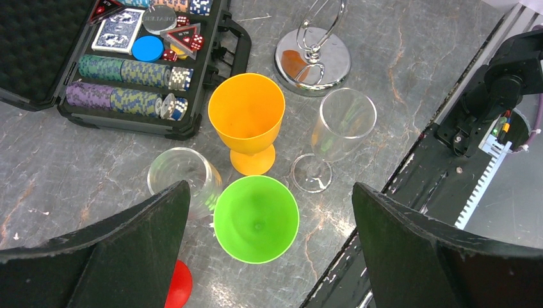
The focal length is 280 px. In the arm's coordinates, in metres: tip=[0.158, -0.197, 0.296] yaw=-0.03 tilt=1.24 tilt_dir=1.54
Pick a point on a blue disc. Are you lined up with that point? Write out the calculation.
Blue disc: at (148, 47)
Going straight down, the gripper lands at: (270, 229)
Gap right in the image: about -0.202 m
Gap up in the image: about 0.288 m
Image right, in the arm's axes = (cos(yaw), sin(yaw)) = (cos(-0.03), sin(-0.03)) = (1.000, -0.030)
Image up, in the arm's axes = (-sin(yaw), cos(yaw)) = (0.030, 1.000)
Move = gap right * image right + gap up * image up = -0.202 * (1.000, -0.030) + 0.288 * (0.030, 1.000) = (-0.193, 0.294) m
New position = tip + move = (0.158, -0.197) + (-0.193, 0.294) = (-0.035, 0.097) m
Length of the move = sqrt((-0.193)^2 + 0.294^2) = 0.352 m
Lined up (within 0.02 m)? 0.352 >= 0.02, so no
